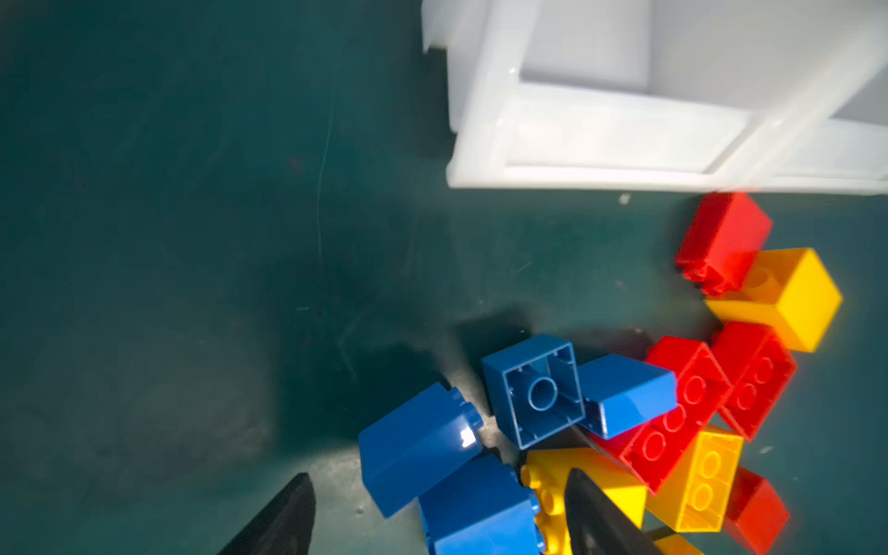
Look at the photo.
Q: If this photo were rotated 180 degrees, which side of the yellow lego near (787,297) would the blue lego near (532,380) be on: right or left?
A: Right
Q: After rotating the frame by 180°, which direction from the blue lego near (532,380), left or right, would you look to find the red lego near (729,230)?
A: Left
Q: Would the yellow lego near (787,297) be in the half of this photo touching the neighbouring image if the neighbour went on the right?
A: Yes
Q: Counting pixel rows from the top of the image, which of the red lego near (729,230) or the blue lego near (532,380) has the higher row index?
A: The blue lego
